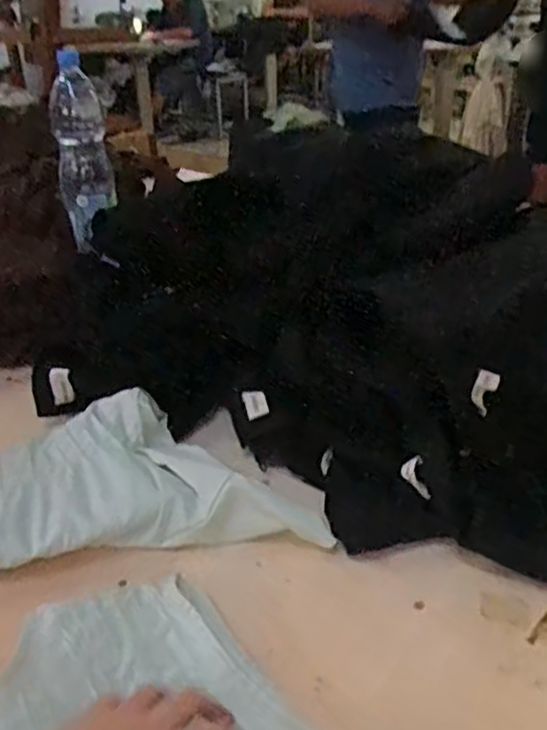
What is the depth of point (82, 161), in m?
1.10
